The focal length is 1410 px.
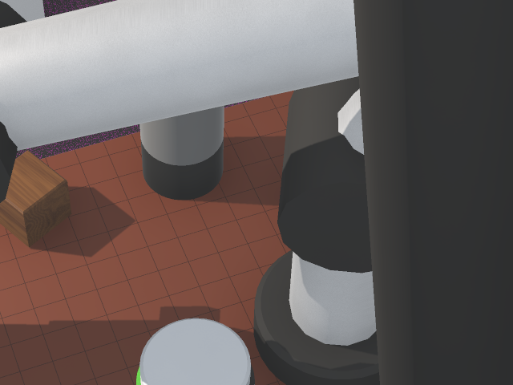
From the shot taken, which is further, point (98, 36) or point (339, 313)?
point (339, 313)

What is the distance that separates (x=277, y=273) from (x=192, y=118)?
12.0cm

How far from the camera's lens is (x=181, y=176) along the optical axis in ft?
3.309

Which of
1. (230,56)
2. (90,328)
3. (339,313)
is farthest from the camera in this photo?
(90,328)

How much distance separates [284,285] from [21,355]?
0.183m

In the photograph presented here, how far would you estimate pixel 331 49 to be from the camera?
0.683 meters

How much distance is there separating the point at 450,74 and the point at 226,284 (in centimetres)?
58.5

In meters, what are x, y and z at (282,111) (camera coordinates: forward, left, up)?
(1.087, -0.020, 0.062)

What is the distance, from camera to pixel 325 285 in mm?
867

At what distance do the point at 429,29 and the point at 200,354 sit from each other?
1.380 ft

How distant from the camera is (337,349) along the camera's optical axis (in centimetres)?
91.4

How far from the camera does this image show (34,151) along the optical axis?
2.161m

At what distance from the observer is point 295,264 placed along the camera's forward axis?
0.888m

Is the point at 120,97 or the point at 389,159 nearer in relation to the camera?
the point at 389,159

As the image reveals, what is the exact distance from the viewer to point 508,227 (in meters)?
0.487

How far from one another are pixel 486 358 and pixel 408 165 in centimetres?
12.8

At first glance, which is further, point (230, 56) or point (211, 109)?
point (211, 109)

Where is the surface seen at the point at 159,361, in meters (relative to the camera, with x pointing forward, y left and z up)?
(0.787, 0.054, -0.094)

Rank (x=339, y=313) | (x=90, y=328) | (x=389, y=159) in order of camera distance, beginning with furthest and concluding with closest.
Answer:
(x=90, y=328) → (x=339, y=313) → (x=389, y=159)

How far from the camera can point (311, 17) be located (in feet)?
2.226

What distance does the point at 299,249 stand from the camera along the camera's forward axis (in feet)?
2.671

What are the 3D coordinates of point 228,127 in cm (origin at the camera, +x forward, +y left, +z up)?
(107.5, 2.1, 4.9)

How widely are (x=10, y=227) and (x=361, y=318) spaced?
0.270 meters
